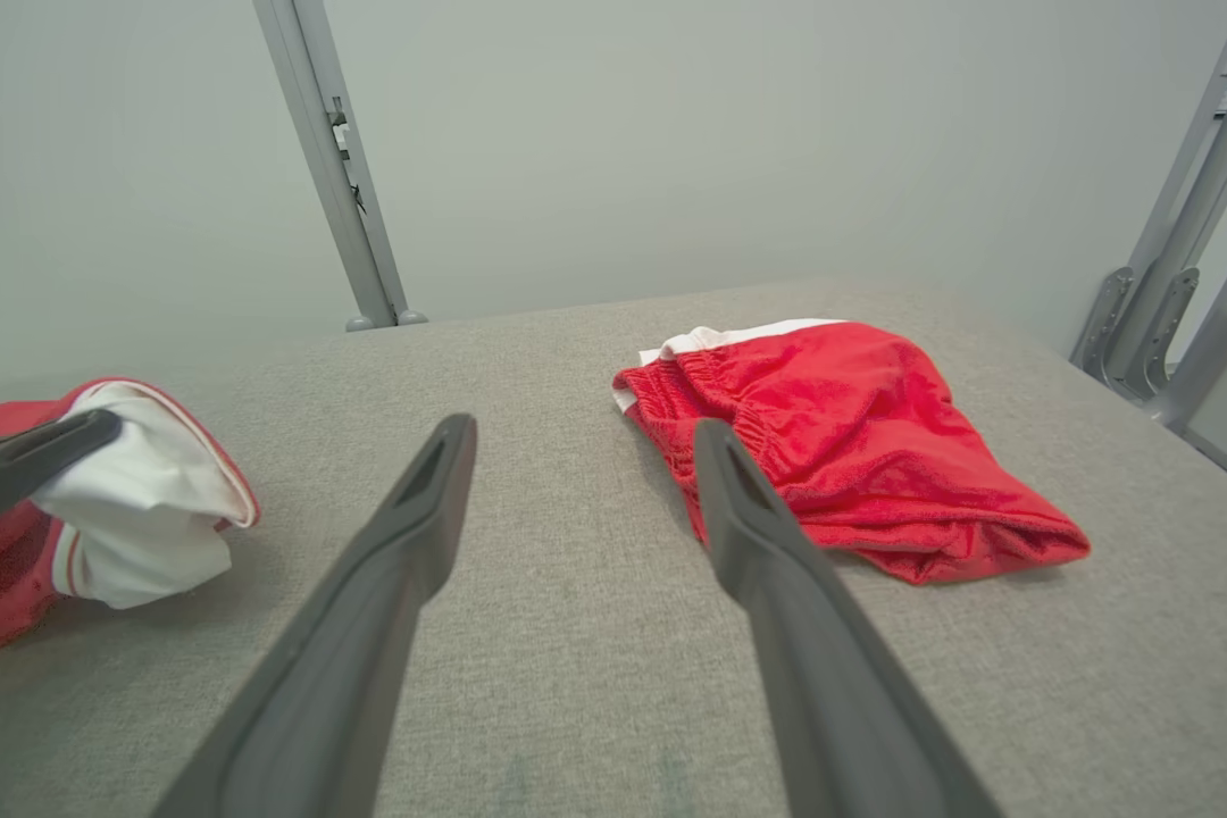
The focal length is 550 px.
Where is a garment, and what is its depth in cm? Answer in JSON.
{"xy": [825, 390], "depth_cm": 24.6}
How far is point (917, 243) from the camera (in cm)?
70.9
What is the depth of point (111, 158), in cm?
59.4
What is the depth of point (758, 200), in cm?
66.7
